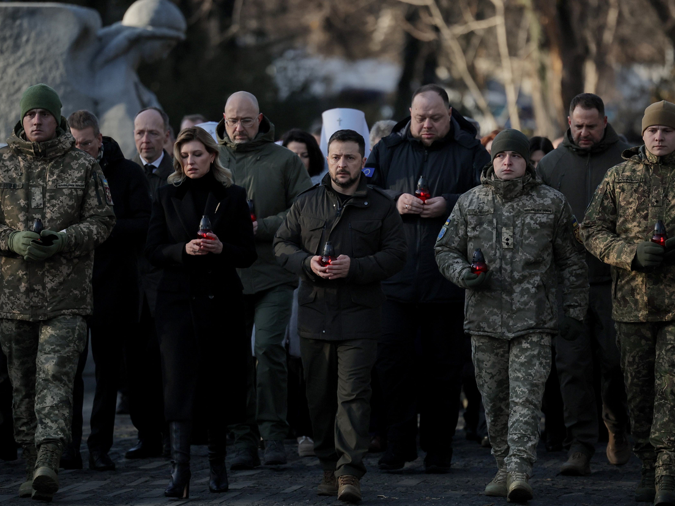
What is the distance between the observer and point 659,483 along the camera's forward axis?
39.3 ft

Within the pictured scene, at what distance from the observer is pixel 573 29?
39.4 m

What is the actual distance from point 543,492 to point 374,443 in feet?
10.9

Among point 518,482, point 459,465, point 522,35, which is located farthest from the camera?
point 522,35

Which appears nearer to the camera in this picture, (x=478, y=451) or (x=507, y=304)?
(x=507, y=304)

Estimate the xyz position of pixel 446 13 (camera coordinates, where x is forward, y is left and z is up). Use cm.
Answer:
(5546, -272, 600)

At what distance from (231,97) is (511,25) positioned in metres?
45.5

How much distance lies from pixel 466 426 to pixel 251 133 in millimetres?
3275

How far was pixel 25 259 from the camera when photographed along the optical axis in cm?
1260

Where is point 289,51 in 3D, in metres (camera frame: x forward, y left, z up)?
(53.13, 1.16, 4.84)

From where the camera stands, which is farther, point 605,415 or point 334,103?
point 334,103

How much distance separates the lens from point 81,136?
14774 mm

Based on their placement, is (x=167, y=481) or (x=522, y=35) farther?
(x=522, y=35)

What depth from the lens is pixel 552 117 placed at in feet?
134

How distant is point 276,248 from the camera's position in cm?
1306

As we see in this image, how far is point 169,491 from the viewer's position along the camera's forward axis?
12184 millimetres

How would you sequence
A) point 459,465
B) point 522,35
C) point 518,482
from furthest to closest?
point 522,35
point 459,465
point 518,482

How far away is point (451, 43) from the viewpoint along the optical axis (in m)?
51.3

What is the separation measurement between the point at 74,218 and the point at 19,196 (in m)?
0.38

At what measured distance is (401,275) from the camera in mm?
14389

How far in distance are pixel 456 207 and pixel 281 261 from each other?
3.68ft

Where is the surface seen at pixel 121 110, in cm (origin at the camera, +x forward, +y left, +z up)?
(2410, 235, 155)

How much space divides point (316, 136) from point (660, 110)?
31.5ft
